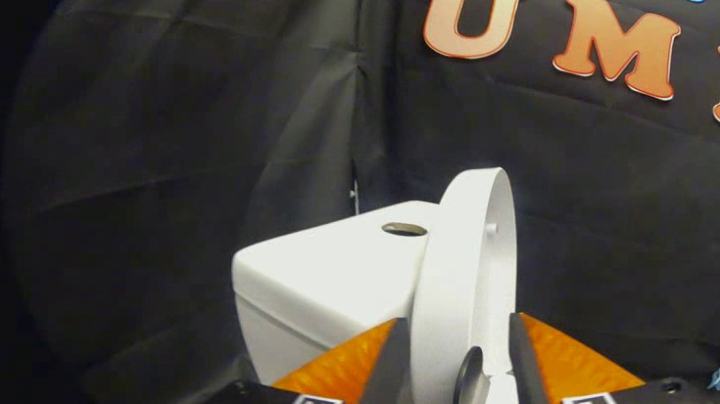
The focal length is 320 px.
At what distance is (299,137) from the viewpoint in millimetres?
952

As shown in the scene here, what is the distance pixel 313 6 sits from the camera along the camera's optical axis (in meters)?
0.846

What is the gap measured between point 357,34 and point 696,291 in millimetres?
1598

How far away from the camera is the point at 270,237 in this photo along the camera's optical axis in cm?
93.2

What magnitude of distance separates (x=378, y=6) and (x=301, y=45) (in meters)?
0.389

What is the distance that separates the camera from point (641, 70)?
1.972ft

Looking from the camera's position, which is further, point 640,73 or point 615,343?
point 615,343

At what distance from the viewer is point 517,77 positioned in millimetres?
827

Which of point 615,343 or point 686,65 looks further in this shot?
point 615,343

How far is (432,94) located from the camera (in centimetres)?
99.7

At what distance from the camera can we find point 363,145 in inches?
44.15

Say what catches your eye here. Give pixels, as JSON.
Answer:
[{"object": "white ceramic tank", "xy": [328, 270]}]

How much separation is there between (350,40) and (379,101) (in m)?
0.278

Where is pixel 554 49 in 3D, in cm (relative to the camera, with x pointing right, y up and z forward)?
(55.4, 55.1, 74.1)

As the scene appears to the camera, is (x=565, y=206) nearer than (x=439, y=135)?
Yes

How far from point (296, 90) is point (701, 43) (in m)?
1.333

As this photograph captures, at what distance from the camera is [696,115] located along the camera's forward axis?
1.707 ft

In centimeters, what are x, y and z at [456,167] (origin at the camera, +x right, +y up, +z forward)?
(31.0, 12.8, 99.8)
